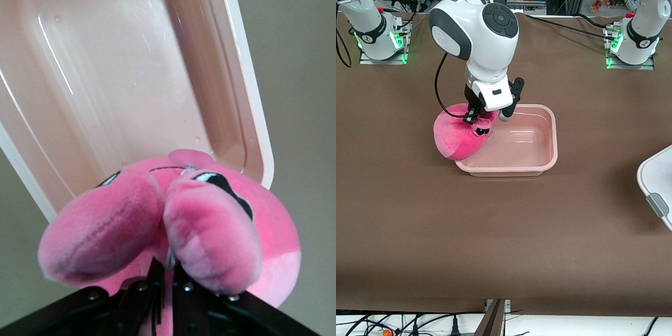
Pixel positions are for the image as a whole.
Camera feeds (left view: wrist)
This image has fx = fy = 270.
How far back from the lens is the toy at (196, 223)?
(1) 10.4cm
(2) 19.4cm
(1)
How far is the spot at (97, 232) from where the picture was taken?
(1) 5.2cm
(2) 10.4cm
(2)
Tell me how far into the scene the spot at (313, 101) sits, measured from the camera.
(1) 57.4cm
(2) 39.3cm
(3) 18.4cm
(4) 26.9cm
(2)
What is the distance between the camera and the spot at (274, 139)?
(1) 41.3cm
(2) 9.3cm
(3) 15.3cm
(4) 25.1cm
(1)
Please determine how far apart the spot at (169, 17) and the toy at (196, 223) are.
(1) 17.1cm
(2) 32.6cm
(2)
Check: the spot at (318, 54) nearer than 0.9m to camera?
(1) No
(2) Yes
(2)
